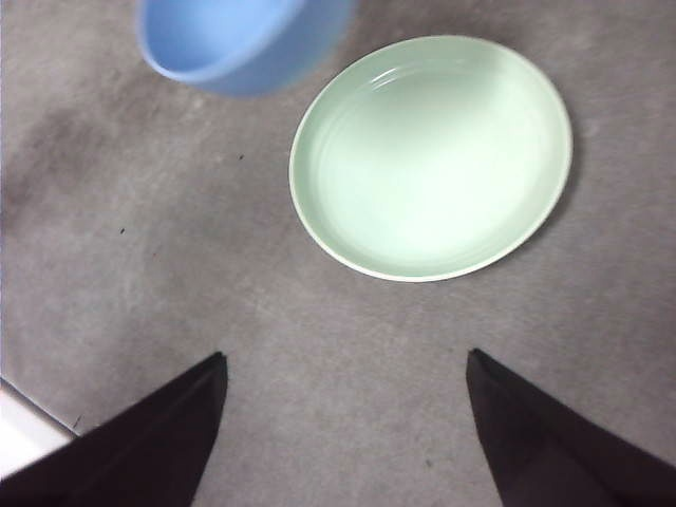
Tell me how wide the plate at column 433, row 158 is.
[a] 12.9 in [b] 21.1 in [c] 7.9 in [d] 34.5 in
[c] 7.9 in
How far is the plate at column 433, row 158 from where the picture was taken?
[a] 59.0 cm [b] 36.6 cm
[b] 36.6 cm
